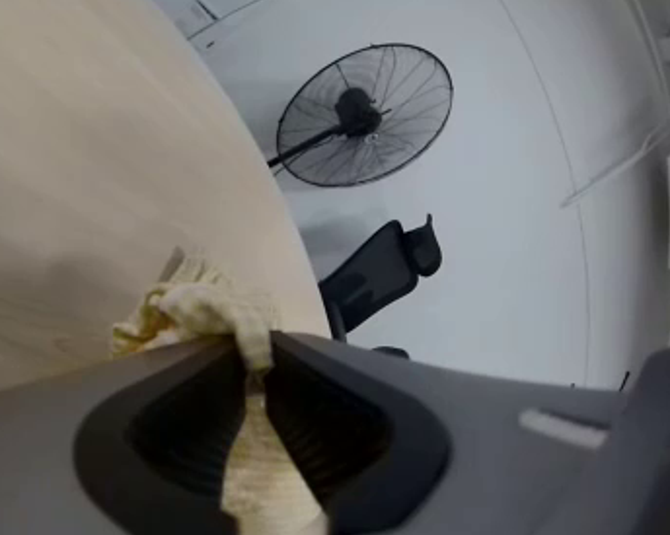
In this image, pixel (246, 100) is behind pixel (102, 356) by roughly 46.7in.
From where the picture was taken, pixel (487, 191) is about 63.8in away.
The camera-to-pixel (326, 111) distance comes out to 41.5in.
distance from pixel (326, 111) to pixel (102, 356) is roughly 44.9in
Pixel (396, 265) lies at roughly 53.2in from the camera.
